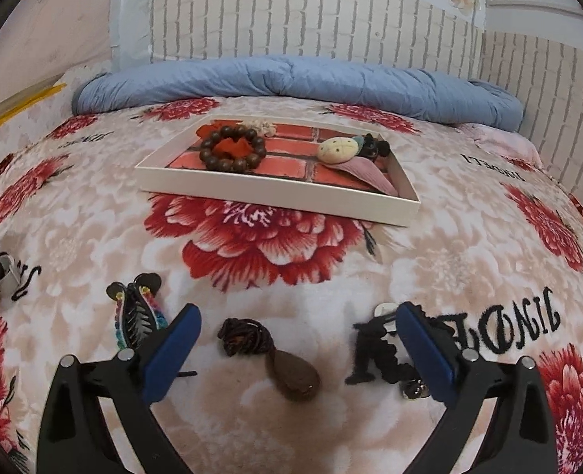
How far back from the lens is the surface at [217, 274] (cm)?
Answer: 18.5 centimeters.
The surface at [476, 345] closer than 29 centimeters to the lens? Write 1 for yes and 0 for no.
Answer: 1
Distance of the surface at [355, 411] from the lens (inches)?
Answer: 4.4 inches.
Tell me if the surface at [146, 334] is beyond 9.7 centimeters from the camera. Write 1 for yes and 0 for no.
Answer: 1
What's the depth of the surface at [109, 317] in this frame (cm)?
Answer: 14.0 centimeters.
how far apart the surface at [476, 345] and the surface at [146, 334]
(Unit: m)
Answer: 0.242 meters.
